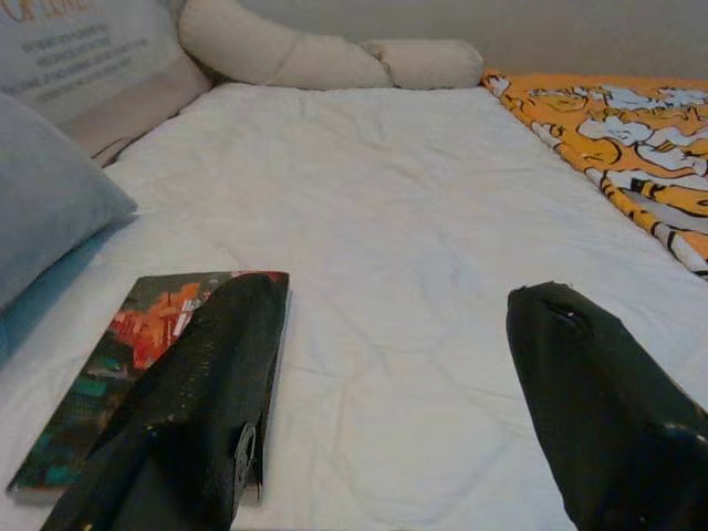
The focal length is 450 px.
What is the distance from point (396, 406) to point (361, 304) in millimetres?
112

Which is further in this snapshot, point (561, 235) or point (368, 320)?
point (561, 235)

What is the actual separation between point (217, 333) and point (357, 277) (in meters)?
0.369

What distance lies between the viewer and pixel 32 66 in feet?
1.931

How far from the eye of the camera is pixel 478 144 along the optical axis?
0.765 metres

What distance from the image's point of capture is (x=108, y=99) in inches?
28.90

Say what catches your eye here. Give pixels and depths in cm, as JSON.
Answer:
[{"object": "grey pillow", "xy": [43, 217], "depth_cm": 38.3}, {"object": "white mattress", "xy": [409, 210], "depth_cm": 56.2}, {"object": "orange blanket", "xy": [618, 122], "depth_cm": 85.1}, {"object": "red-and-green book", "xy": [133, 365], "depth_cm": 32.8}]

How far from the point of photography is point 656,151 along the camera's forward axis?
732mm

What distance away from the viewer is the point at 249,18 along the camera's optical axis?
39.93 inches

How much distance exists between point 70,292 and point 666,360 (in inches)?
19.98

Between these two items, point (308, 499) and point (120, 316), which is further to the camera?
point (120, 316)

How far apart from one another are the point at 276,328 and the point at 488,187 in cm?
57.6

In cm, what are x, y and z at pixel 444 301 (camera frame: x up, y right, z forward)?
(-3.1, 8.0, 41.3)

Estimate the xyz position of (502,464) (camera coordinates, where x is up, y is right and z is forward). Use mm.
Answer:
(-124, 92, 285)

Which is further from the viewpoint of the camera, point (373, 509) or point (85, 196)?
point (85, 196)

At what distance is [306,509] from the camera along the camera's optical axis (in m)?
0.258

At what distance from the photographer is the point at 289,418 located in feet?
0.994

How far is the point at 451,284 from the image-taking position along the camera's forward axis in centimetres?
43.5
